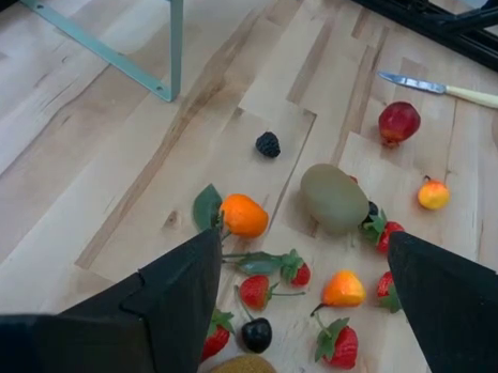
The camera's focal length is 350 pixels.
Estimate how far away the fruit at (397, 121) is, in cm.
41.0
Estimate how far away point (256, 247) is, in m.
0.314
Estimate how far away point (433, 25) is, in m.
0.560
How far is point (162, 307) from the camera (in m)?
0.064
